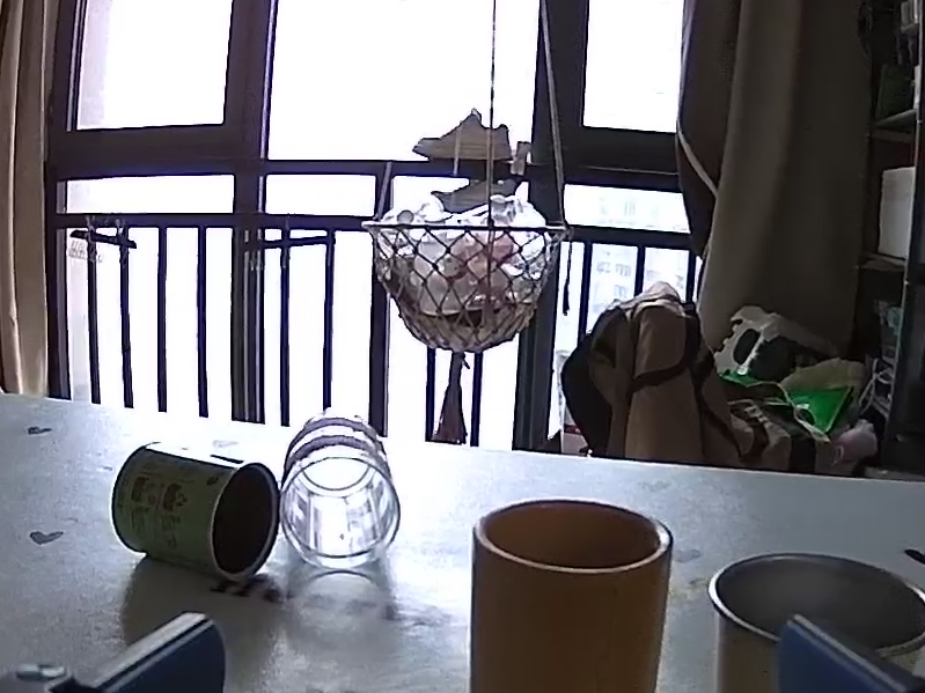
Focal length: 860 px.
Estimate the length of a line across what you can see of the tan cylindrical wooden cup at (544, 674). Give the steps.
Physical span ≈ 6.7 cm
Endpoints: (470, 669), (656, 682)
Span in pixels = √((656 − 470)² + (682 − 669)²) = 186 px
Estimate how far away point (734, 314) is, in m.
2.018
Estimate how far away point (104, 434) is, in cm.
77.8
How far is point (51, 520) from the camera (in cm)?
56.8
